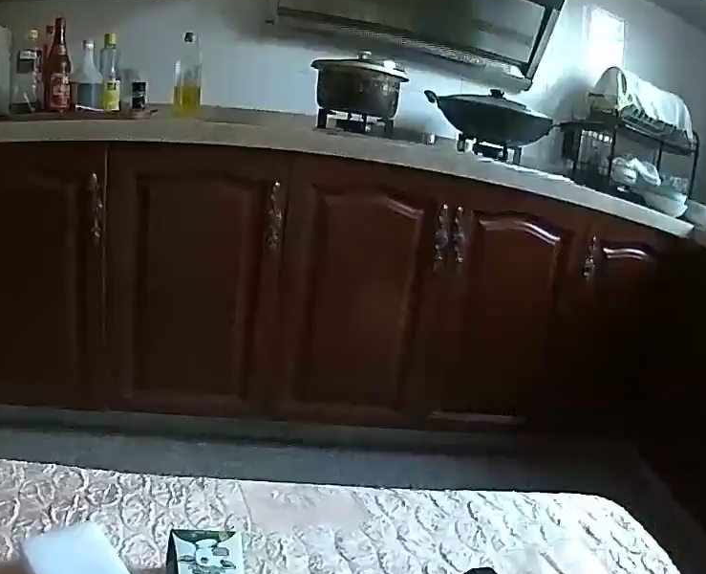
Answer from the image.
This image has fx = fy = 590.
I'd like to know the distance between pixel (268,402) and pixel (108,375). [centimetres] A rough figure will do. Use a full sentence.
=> The 3D distance between pixel (268,402) and pixel (108,375) comes to 33 centimetres.
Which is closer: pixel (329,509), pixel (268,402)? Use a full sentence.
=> Of pixel (329,509) and pixel (268,402), the shallower in depth is pixel (329,509).
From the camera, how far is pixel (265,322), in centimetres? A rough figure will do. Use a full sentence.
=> The distance between the camera and pixel (265,322) comes out to 112 centimetres.
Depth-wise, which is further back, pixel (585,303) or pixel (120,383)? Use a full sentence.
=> Ranking pixel (585,303) and pixel (120,383) by depth, the farther comes out as pixel (585,303).
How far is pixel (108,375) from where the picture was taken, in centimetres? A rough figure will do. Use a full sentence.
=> Pixel (108,375) lies at roughly 107 centimetres from the camera.
